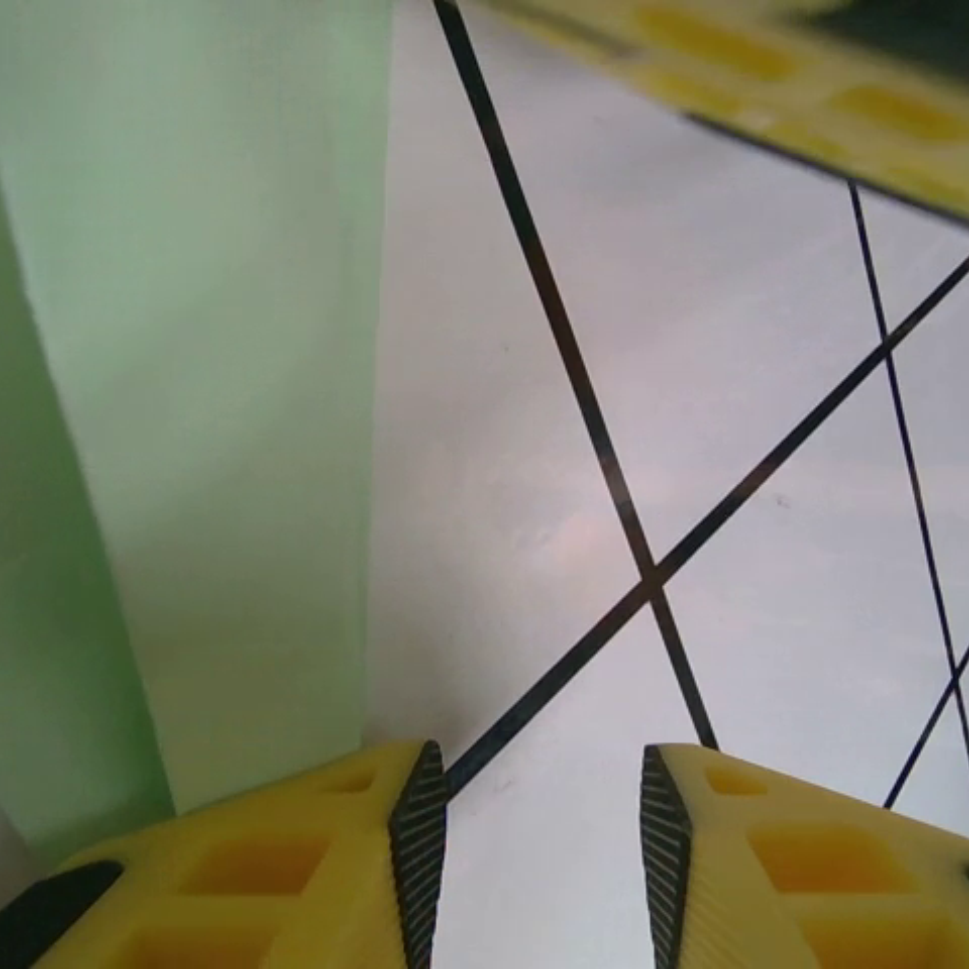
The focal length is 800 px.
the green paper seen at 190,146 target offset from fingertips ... left by 36 millimetres / up by 68 millimetres / forward by 18 millimetres
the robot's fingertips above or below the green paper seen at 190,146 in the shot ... below
